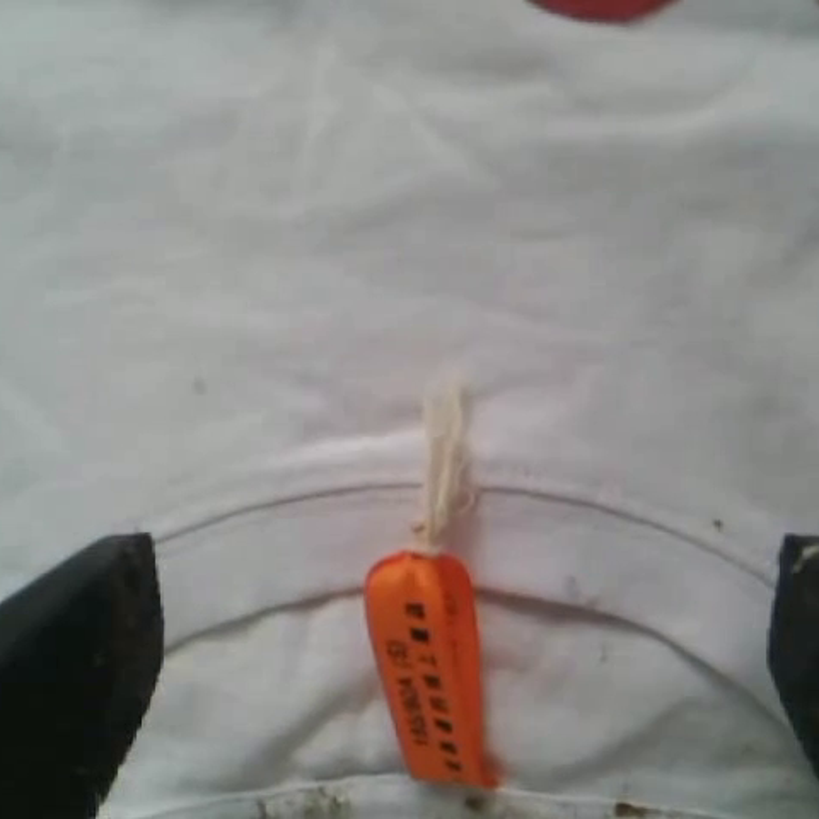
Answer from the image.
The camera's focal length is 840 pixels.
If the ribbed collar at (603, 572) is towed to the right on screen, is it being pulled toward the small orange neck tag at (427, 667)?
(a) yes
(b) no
(b) no
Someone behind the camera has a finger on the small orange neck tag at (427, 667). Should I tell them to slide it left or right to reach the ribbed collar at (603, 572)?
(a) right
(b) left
(a) right
